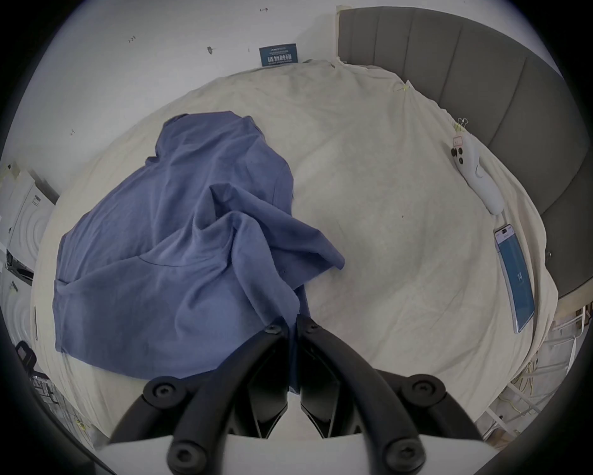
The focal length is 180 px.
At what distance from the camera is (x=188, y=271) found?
0.153m

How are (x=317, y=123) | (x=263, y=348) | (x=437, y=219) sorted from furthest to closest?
(x=317, y=123)
(x=437, y=219)
(x=263, y=348)

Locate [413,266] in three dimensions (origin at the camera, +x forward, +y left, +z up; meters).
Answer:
(0.144, -0.110, -0.026)

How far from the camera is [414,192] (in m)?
0.176

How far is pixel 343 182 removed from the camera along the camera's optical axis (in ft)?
0.615

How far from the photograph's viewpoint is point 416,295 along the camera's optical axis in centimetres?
13.2

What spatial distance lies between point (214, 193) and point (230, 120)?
0.614ft

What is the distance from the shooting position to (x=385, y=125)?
22.7 cm

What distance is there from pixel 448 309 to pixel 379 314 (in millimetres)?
75

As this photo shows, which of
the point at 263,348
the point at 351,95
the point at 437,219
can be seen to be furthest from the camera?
the point at 351,95

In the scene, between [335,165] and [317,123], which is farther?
[317,123]

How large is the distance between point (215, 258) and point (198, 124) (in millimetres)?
262

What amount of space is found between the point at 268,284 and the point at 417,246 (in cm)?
14.3

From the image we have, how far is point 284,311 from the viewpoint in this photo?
0.375 ft

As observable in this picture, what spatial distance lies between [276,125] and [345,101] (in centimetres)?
15.1

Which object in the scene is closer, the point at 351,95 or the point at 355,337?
the point at 355,337

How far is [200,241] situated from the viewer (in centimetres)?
14.8

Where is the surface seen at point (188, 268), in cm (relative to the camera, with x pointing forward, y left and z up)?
(15.4, 10.5, -2.9)

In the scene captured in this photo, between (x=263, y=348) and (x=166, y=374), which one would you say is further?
(x=166, y=374)

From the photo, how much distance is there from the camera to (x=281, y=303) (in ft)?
0.388

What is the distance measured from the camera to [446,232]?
15.3 centimetres

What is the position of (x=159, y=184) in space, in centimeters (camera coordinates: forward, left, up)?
(20.8, 20.3, 7.9)

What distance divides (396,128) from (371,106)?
8.1 cm
